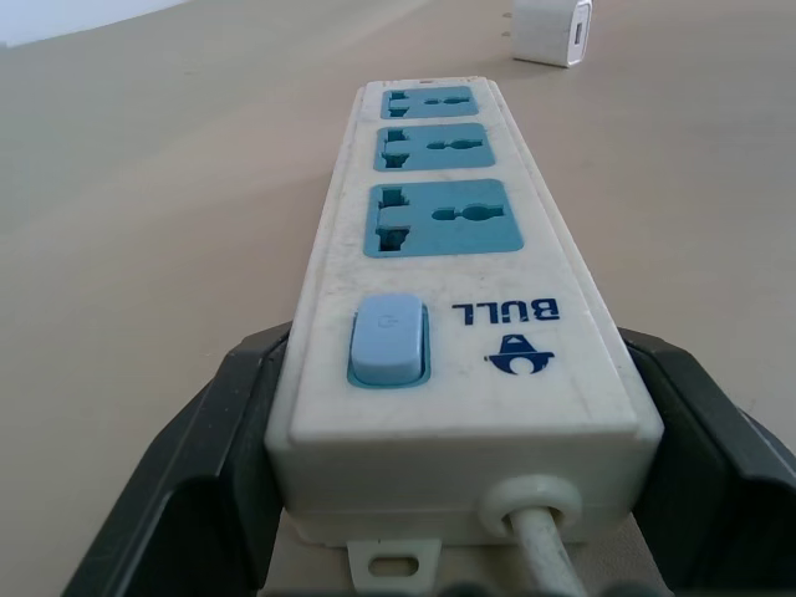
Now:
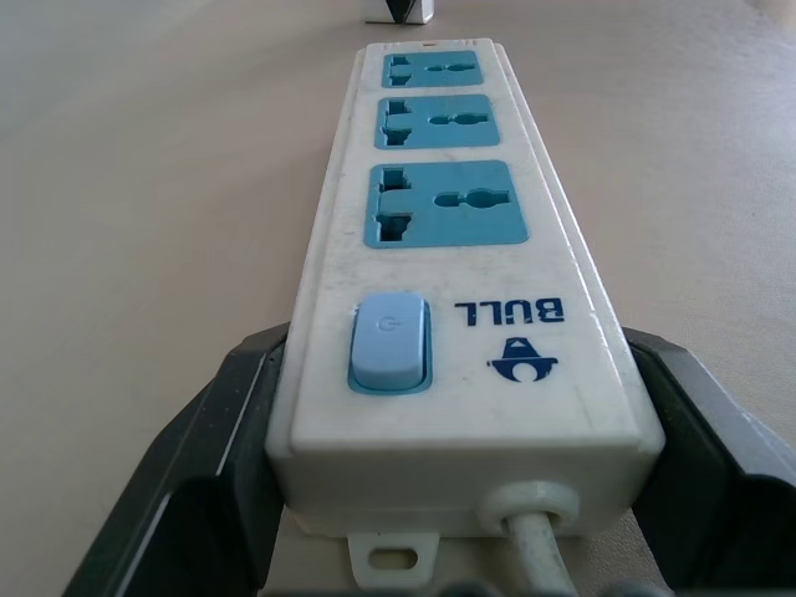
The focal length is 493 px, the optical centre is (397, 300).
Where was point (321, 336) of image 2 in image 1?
moved
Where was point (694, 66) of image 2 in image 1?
out of view
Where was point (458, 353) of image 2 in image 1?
moved
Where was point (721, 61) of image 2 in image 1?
out of view
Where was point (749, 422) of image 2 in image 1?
on the gripper
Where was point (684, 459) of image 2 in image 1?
on the gripper
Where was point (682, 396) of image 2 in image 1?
on the gripper
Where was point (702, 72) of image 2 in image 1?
out of view
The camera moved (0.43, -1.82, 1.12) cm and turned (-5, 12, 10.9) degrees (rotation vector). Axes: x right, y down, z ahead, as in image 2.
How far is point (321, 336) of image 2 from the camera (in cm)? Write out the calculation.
Match in image 1: it moved, so can't triangulate
Depth ≈ 8.0 cm
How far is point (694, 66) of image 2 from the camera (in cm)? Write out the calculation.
Match in image 1: out of view, so can't triangulate
Depth ≈ 23.3 cm
